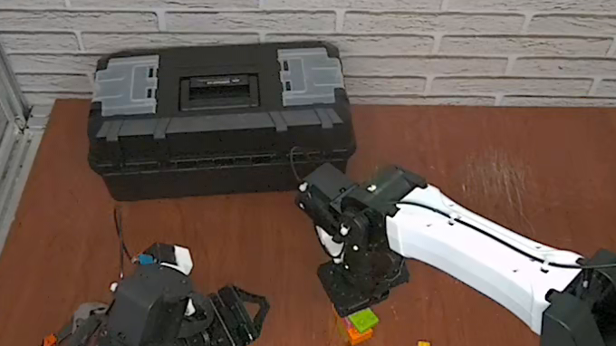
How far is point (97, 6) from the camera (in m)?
1.09
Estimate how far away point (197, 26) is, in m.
1.12
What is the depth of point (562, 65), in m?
1.19
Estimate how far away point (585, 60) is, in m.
1.18
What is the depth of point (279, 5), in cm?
109.5
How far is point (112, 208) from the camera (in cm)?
109.9
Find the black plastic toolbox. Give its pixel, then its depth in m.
(270, 118), 0.986 m
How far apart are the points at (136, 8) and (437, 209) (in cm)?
69.7
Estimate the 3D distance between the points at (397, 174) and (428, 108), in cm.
58.7
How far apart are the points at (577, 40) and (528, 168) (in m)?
0.24
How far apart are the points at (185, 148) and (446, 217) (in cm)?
50.0
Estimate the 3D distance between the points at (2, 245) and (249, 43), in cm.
52.7
